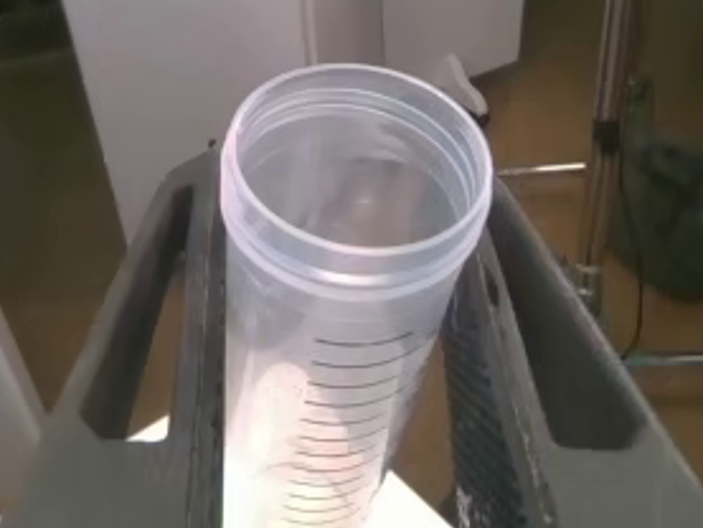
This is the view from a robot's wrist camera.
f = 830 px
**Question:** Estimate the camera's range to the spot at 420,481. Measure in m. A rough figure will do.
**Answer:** Approximately 1.22 metres.

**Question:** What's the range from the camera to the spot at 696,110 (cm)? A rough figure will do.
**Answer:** 199 centimetres.

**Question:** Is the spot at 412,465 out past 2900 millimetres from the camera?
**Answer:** no

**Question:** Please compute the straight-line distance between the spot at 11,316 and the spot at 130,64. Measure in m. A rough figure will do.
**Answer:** My estimate is 0.60 metres.

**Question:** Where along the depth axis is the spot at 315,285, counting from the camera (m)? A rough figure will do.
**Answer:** I'd say 0.11 metres.

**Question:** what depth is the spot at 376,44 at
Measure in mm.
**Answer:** Close to 1813 millimetres.

